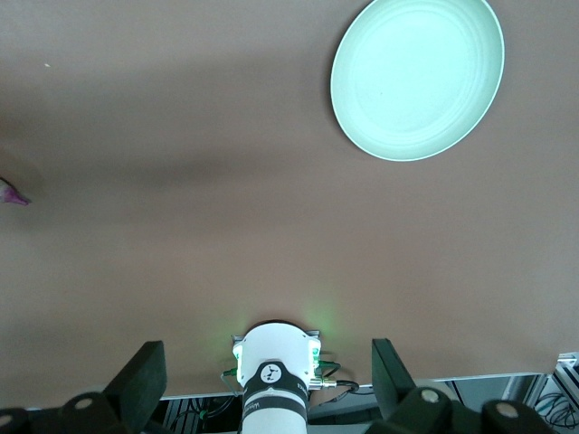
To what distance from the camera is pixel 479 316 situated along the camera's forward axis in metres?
0.722

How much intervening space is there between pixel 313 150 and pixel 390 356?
43.1 centimetres

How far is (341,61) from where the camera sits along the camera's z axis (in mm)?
457

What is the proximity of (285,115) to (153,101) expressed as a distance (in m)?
0.187

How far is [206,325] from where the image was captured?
0.722m

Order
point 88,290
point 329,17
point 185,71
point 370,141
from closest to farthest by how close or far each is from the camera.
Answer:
point 329,17
point 185,71
point 370,141
point 88,290

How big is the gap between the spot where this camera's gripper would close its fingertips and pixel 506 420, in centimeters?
9.9

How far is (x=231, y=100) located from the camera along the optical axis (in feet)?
1.611

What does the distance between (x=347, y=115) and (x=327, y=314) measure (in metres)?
0.405

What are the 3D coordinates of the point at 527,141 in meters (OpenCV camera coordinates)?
(0.359, -0.117, 0.527)

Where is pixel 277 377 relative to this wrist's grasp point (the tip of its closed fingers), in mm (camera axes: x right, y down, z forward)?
(-15, 224, 458)

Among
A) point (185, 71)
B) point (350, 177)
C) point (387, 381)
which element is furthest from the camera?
point (350, 177)

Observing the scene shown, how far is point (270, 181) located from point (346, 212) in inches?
5.48

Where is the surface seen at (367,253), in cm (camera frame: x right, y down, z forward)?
(13.8, 6.4, 63.4)

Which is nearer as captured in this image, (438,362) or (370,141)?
(370,141)

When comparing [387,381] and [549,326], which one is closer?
[387,381]

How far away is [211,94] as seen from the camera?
486mm

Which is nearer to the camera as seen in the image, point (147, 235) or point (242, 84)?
point (242, 84)

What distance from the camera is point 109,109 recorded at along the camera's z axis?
0.494 meters

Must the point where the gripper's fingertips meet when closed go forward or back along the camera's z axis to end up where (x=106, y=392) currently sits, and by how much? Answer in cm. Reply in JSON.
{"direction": "back", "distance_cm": 4.9}

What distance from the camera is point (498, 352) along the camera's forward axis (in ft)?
2.569

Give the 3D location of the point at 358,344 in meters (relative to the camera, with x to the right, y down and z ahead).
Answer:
(0.146, 0.276, 0.762)

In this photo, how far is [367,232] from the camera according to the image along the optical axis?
610mm

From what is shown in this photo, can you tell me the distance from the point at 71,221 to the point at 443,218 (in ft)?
2.078

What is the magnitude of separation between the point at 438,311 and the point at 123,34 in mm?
722

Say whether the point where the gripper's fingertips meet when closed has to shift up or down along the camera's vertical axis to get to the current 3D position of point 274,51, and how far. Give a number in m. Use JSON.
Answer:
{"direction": "up", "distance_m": 0.279}

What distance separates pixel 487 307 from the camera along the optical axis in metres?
0.709
